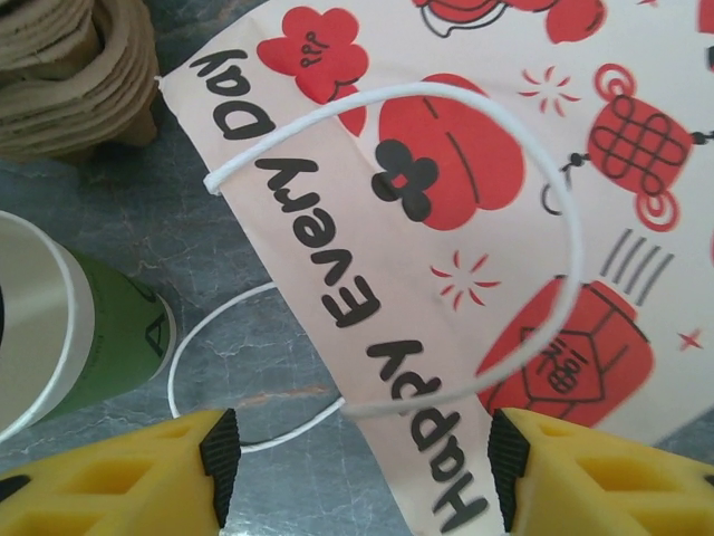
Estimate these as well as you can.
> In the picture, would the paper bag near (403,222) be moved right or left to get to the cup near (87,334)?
left
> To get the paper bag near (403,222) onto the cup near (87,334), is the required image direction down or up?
down
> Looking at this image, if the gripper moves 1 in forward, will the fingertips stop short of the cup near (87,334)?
yep
